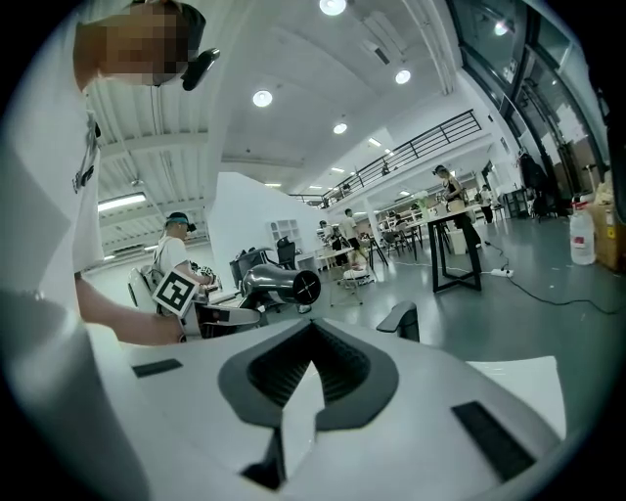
Operator: Give me the depth of the point at (189,292).
a) 0.19 m
b) 0.28 m
c) 0.40 m
Robot: a)
Operator: Report the depth value at the hair dryer at (278,285).
a) 0.35 m
b) 0.21 m
Robot: b)
Operator: depth from camera for the point at (292,307)
a) 2.15 m
b) 3.52 m
Robot: a)
Operator: Which is more close to camera, the point at (419,124) or the point at (333,117)?
a) the point at (333,117)
b) the point at (419,124)
Robot: b)
Operator: What's the distance to the point at (322,263) from the camera position?
a) 42.45 m
b) 9.88 m
c) 20.48 m
d) 4.76 m
Robot: d)
Operator: i need the depth for the point at (262,207)
a) 3.95 m
b) 7.20 m
c) 2.17 m
d) 1.19 m
Robot: a)
Operator: how far is the hair dryer at (278,285) from the point at (333,117) in real life
a) 3.36 m
b) 7.32 m
Robot: b)
